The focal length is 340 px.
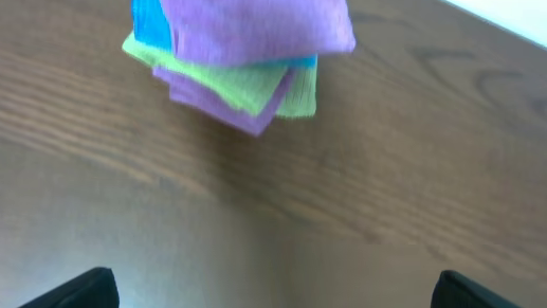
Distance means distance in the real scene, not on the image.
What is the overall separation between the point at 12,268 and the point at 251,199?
0.21 metres

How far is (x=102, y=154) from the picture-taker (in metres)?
0.31

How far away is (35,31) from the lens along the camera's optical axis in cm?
32.1

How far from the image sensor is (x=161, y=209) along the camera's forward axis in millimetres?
317

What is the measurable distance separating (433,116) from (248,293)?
307mm

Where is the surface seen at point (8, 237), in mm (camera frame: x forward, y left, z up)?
(279, 220, -69)

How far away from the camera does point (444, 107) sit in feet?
1.44

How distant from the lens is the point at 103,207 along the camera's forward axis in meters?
0.30

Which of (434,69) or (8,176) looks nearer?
(8,176)

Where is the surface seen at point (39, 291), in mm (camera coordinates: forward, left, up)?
(276, 193, -114)

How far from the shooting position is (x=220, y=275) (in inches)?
12.57

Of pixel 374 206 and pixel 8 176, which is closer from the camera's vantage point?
pixel 8 176

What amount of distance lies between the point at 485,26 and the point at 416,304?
1.298ft

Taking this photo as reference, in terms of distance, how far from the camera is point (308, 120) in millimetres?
381

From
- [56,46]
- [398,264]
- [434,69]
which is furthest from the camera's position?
[434,69]

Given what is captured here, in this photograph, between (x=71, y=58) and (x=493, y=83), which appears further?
(x=493, y=83)

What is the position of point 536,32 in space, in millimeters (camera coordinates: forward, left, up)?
(515, -393, 182)

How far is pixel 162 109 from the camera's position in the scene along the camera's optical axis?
338 mm

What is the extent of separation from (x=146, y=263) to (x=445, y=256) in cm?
32.6

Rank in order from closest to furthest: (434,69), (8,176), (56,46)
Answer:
(8,176)
(56,46)
(434,69)

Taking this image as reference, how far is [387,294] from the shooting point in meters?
0.36

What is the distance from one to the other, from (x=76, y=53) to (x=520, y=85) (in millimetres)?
562

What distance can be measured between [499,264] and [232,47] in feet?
1.33
